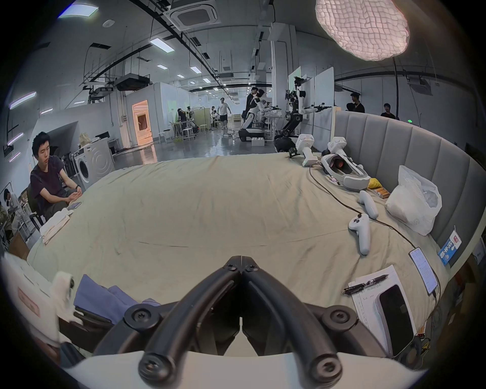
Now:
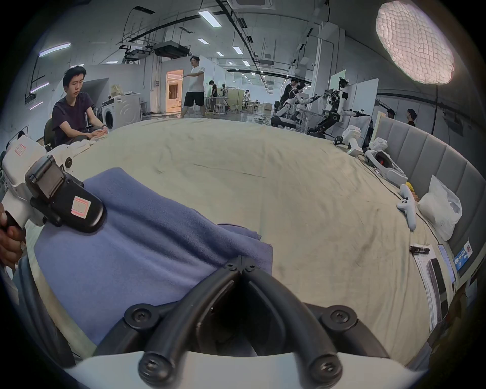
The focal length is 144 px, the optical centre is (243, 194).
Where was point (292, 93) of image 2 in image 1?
[254, 102]
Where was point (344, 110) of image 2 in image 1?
[305, 108]
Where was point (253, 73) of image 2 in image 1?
[215, 88]
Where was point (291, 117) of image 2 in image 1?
[258, 126]
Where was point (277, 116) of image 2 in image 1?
[244, 129]
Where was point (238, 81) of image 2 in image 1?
[203, 99]
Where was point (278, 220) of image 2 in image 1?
[187, 289]
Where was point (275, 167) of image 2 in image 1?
[201, 228]
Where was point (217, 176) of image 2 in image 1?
[153, 252]
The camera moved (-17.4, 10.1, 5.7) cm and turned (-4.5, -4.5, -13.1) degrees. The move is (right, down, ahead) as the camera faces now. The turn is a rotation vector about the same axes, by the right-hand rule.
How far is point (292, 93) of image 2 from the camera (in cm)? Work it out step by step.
Match in image 1: (254, 102)
Lens distortion: too large to triangulate
Estimated depth: about 298.5 cm
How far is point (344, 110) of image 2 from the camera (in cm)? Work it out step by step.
Match in image 1: (305, 108)
Lens distortion: too large to triangulate
Estimated depth: about 176.6 cm
